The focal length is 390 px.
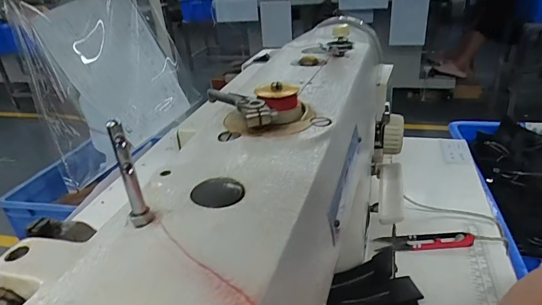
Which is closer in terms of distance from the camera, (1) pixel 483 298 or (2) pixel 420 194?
(1) pixel 483 298

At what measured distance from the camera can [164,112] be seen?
0.621 metres

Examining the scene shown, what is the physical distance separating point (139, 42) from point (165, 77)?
0.067 m

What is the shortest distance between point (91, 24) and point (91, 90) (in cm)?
8.9

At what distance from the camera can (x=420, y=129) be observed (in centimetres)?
261.2

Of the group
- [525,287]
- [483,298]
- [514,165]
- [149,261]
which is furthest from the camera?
[514,165]

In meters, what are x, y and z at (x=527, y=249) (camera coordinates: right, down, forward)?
(0.480, 0.181, 0.721)

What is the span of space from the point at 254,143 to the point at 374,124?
0.730 ft

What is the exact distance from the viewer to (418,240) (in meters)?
0.429

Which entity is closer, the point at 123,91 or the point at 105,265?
the point at 105,265

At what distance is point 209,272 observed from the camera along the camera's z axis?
4.53 inches

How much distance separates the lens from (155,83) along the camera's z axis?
61.5 cm

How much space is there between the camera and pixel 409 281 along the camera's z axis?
0.377 meters

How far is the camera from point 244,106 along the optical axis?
19.6cm

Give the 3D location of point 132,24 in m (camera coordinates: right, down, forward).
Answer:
(-0.208, -0.191, 0.578)

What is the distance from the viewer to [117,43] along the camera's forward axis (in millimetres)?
556

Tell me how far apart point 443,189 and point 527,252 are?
286 mm

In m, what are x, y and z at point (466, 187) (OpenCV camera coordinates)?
(0.300, 0.054, 0.592)

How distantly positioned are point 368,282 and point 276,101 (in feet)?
0.793

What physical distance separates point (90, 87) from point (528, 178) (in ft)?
2.365

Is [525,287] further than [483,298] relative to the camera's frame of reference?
No

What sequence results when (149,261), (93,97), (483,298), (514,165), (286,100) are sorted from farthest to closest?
1. (514,165)
2. (93,97)
3. (483,298)
4. (286,100)
5. (149,261)

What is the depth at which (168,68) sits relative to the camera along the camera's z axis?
0.631 metres
